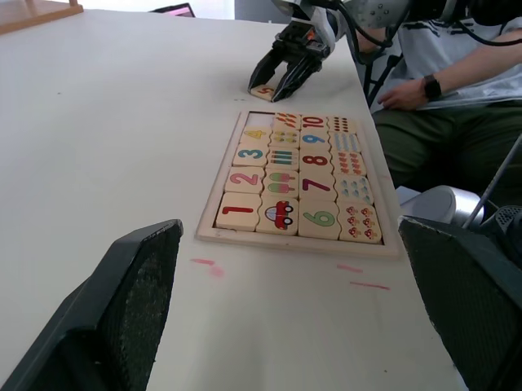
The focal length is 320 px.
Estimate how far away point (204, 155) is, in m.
0.29
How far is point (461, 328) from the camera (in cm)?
7.2
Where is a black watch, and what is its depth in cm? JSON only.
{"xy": [431, 87], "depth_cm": 87.2}
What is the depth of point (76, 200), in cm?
23.2
